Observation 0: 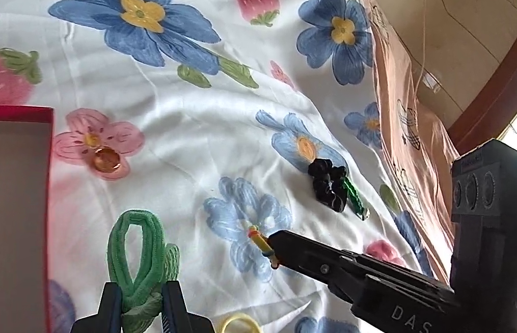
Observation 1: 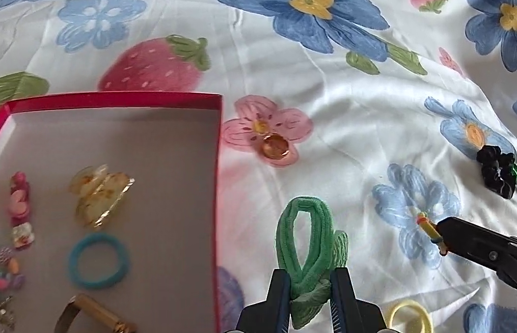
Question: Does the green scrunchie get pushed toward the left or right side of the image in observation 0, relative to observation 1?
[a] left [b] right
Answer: [a]

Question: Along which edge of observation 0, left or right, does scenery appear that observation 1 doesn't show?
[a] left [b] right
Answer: [b]

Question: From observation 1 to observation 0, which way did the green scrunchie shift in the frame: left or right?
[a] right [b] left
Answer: [b]

